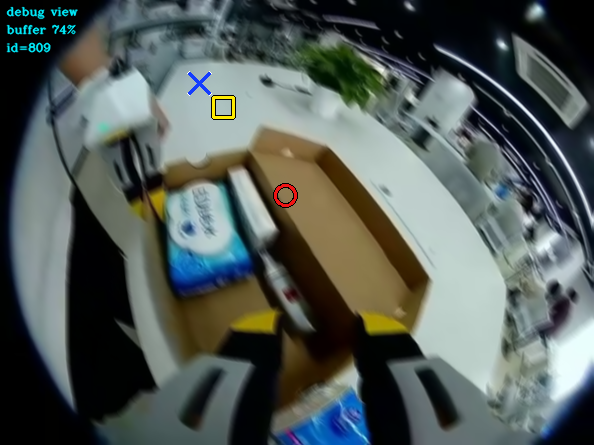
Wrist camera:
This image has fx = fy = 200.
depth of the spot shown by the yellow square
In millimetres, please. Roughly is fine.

504 millimeters

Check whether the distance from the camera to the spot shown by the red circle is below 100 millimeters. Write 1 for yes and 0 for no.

0

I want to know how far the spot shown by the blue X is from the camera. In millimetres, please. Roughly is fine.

595 millimeters

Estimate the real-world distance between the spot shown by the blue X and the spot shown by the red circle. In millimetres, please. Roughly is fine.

856 millimeters

